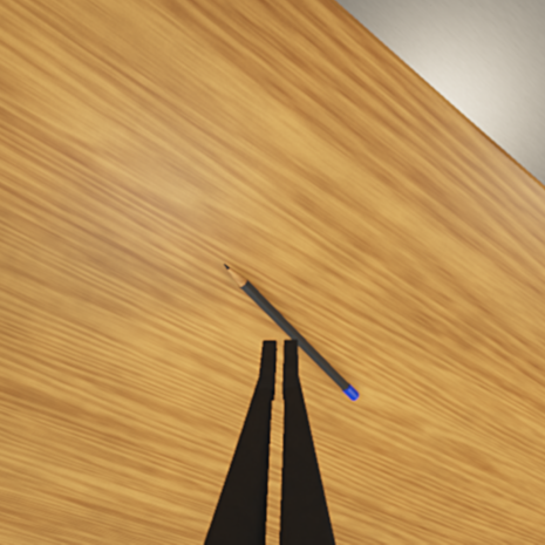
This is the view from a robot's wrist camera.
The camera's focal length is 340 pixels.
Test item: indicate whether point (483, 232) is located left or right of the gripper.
Right.
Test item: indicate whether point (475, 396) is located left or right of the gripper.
Right.
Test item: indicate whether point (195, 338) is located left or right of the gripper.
Left.
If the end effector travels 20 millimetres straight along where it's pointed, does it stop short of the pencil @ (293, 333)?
Yep.
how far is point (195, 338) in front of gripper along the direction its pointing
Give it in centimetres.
4.3 centimetres.
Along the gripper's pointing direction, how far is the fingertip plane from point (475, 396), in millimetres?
39 millimetres.
